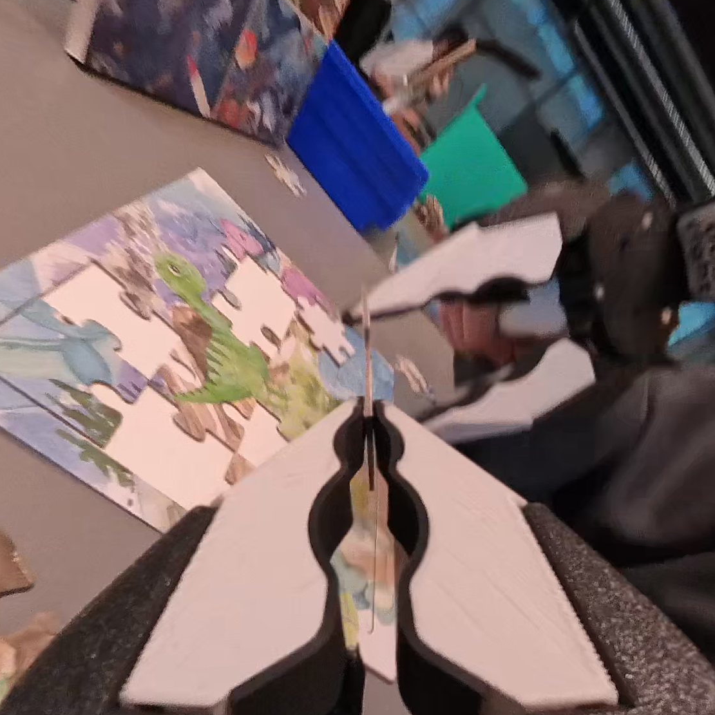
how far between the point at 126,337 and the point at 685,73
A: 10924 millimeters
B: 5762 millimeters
B
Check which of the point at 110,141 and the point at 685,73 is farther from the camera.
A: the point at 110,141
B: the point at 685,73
B
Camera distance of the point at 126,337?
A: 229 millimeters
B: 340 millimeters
A
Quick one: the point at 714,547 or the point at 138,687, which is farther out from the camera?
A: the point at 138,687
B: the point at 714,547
B
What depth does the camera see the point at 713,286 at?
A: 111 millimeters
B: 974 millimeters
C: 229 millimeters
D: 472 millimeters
C
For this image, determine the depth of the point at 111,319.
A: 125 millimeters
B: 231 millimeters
B
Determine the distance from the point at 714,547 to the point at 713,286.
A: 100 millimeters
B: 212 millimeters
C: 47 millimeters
B
